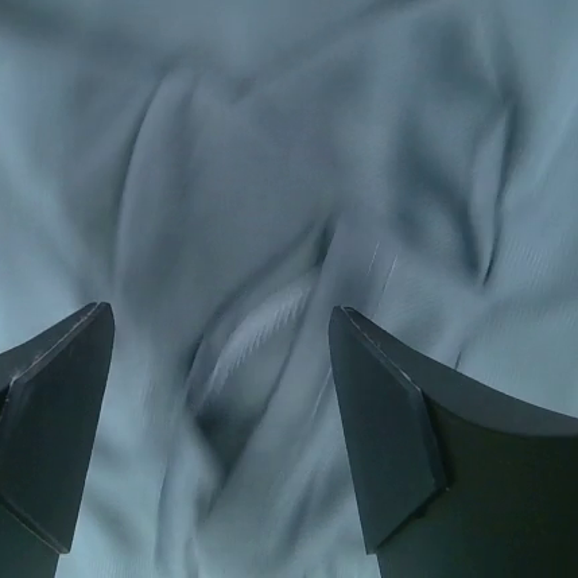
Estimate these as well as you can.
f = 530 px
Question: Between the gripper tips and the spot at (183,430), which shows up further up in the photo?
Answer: the gripper tips

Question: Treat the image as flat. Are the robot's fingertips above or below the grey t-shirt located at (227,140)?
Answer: below

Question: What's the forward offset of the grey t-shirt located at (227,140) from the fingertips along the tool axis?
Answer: ~4.8 cm

